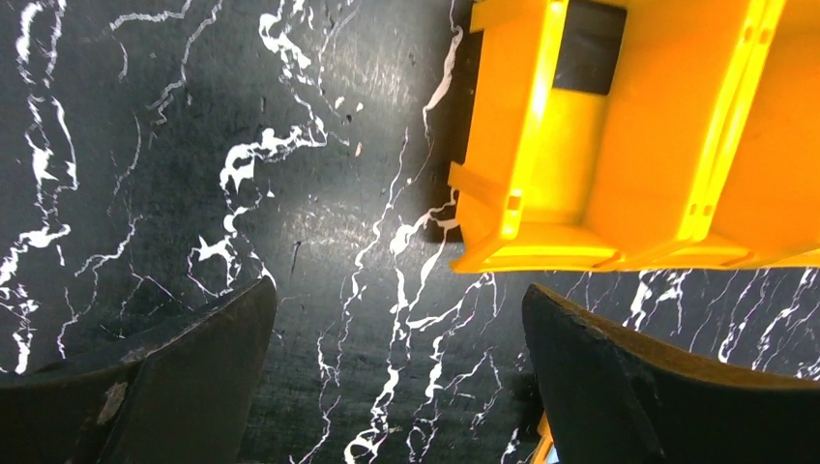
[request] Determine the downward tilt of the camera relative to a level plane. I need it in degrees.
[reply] about 65 degrees
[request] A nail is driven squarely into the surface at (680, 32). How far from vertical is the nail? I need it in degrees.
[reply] about 90 degrees
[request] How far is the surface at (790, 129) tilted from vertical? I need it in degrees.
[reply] about 4 degrees
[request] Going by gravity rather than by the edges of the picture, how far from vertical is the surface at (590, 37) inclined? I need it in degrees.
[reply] about 89 degrees
